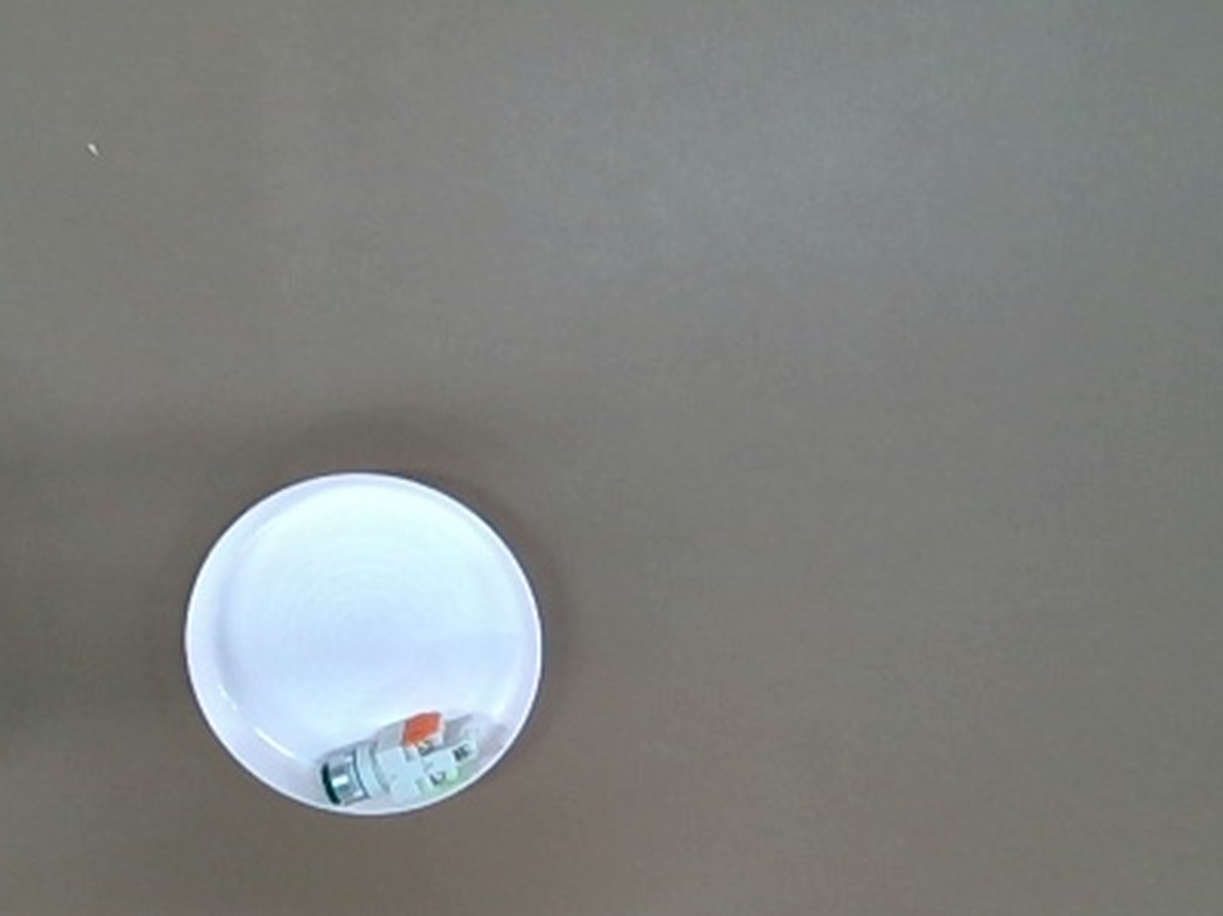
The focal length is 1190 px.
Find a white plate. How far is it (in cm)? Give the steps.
Pixel: (357, 607)
Endpoints: (189, 649), (539, 629)
Apparent size = √((539 − 189)² + (649 − 629)²) = 351 px
Real size ≈ 18.3 cm
Distance from the camera = focal length × real size / apparent size = 1190 × 18.3 / 351 = 62.0 cm
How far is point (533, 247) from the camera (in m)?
0.58
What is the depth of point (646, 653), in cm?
63.1
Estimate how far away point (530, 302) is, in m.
0.59
